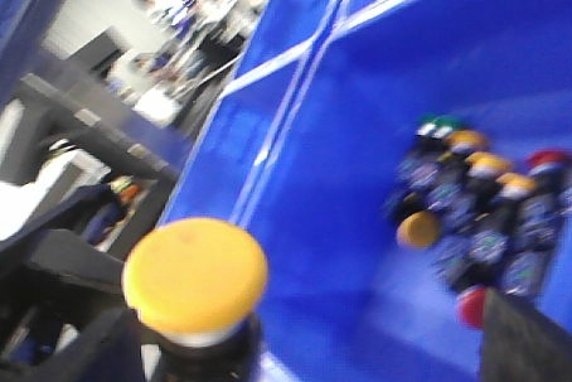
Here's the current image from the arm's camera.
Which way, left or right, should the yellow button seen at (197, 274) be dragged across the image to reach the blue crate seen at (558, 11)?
Right
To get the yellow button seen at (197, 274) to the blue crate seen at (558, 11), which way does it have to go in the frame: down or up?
Up
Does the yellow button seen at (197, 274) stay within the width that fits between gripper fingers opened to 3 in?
Yes
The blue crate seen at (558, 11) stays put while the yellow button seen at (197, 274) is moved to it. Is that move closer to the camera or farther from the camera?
Farther
